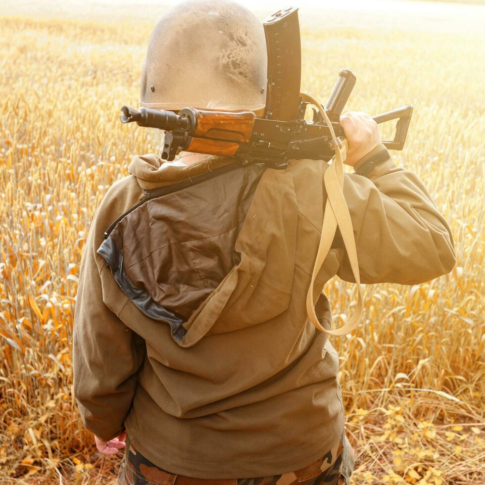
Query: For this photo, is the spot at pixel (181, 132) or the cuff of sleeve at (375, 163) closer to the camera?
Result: The spot at pixel (181, 132), by the look of it.
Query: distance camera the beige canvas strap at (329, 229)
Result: The camera is 153 centimetres from the beige canvas strap at (329, 229).
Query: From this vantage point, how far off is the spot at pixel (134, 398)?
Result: 179 centimetres or so.
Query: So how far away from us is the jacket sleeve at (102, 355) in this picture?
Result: It's roughly 171 centimetres from the lens.
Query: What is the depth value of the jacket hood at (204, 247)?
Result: Estimated at 155 centimetres.
